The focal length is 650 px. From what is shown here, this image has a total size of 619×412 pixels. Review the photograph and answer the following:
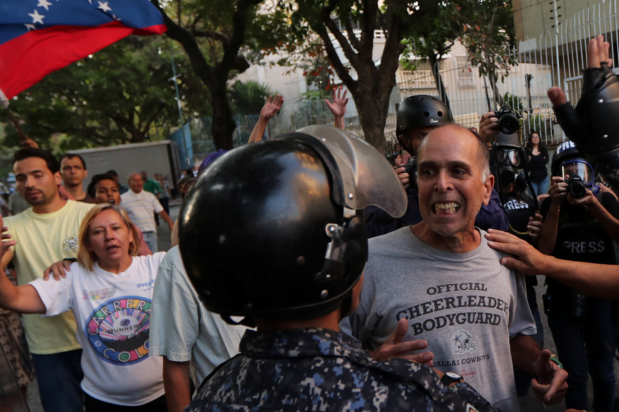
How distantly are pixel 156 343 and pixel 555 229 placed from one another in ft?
7.21

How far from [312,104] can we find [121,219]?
18888 millimetres

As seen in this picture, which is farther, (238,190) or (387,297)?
(387,297)

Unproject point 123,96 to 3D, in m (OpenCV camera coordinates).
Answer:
(-7.00, -4.25, 27.74)

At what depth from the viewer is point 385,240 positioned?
2.38 metres

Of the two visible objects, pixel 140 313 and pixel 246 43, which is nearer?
pixel 140 313

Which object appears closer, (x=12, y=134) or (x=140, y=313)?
(x=140, y=313)

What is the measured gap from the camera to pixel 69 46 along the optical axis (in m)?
5.58

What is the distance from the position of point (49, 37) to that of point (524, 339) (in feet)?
14.9

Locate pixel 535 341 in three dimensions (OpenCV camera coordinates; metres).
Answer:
(0.81, 0.49, 2.21)

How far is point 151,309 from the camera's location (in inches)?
118

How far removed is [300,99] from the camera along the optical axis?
940 inches

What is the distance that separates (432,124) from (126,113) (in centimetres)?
2746

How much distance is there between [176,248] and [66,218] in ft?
5.64

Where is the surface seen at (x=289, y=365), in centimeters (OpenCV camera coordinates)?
(-3, 30, 125)

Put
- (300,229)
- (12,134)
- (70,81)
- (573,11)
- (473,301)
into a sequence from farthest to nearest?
(12,134), (70,81), (573,11), (473,301), (300,229)

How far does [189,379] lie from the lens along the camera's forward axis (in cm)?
277

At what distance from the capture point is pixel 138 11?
18.7 feet

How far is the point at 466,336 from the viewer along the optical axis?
210 cm

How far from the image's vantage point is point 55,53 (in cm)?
545

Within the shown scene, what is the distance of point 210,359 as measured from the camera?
2.73 meters

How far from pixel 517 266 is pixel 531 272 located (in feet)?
0.24

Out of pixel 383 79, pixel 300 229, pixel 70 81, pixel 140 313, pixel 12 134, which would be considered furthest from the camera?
pixel 12 134
